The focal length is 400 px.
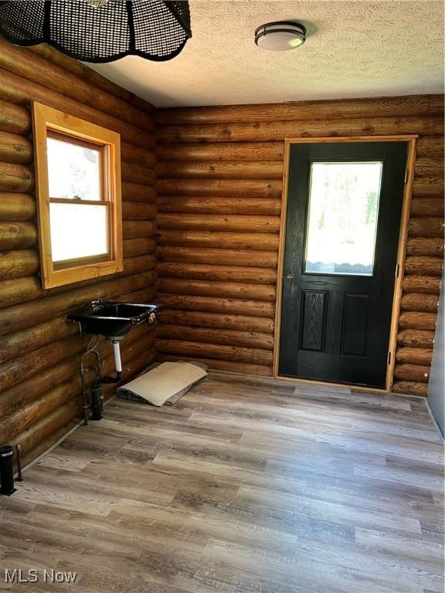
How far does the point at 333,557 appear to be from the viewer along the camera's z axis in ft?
6.55

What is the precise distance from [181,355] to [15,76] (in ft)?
9.96

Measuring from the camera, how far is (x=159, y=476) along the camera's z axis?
8.45ft

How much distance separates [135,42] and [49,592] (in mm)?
2209

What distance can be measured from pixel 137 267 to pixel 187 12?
300cm

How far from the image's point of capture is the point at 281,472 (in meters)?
2.64

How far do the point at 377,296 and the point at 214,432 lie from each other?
2016 mm

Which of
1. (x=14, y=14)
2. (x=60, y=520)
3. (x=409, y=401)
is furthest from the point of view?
(x=409, y=401)

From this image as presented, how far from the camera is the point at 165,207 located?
4.30m

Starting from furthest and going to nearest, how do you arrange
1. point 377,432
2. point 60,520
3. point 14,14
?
point 377,432 → point 60,520 → point 14,14

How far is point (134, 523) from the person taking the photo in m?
2.18

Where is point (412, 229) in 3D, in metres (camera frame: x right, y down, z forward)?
(1.74, -0.61, 3.66)

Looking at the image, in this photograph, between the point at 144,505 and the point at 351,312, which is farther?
the point at 351,312

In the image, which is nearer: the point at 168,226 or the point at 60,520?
the point at 60,520

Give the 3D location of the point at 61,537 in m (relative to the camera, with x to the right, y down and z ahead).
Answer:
(-0.84, 1.25, 2.07)

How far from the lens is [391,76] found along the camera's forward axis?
301 cm

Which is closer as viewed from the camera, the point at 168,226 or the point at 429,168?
the point at 429,168

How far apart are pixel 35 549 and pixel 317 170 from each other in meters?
3.59

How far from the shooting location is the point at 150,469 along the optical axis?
2.65 meters

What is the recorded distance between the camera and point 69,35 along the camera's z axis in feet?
3.78

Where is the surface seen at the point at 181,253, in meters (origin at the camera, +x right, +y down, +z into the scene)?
(-0.45, -0.47, 4.34)

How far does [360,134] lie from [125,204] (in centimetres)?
226

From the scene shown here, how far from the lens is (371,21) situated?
2172 mm
